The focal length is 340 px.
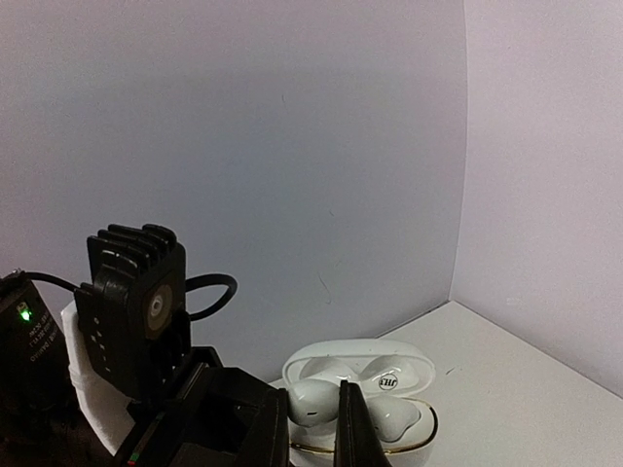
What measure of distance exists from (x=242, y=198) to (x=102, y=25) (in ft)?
0.94

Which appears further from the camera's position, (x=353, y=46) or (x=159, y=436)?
(x=353, y=46)

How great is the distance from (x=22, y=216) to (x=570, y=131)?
80.1 cm

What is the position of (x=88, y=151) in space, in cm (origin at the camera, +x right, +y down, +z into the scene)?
(-24.8, -9.5, 32.0)

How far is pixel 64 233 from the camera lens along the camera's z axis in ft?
1.08

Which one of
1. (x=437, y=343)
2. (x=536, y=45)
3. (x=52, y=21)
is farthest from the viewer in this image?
(x=437, y=343)

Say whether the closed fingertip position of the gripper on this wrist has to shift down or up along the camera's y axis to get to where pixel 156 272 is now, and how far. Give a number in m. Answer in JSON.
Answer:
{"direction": "up", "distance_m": 0.041}

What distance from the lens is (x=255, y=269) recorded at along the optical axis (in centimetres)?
47.3

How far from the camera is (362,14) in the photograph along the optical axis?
1.409 ft

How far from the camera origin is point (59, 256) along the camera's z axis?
33.3cm

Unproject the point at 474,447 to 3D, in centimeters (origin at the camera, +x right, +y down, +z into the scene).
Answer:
(24.0, 30.2, 36.6)

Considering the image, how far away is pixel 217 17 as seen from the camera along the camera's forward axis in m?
0.34

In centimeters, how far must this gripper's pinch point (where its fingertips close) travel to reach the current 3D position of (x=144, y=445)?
6.6

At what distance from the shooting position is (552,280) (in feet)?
1.66

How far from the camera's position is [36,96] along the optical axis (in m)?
0.27

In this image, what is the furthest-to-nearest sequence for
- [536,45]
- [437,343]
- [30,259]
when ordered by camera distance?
1. [437,343]
2. [536,45]
3. [30,259]

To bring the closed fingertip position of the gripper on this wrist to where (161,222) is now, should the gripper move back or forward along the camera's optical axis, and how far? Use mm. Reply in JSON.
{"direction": "forward", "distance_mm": 295}

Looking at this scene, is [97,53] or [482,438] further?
[482,438]

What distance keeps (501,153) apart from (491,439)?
1.651 ft

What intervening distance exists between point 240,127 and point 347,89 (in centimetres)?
17.1

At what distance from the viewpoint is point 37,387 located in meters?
0.12

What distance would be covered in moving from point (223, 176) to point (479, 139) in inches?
19.87

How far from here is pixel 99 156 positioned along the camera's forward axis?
12.91 inches

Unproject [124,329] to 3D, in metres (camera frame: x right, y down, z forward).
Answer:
(-0.046, 0.024, 0.075)

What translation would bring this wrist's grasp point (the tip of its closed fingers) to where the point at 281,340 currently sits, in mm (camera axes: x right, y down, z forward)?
(-37, 123, 441)

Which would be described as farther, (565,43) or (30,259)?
(565,43)

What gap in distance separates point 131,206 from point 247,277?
0.19 m
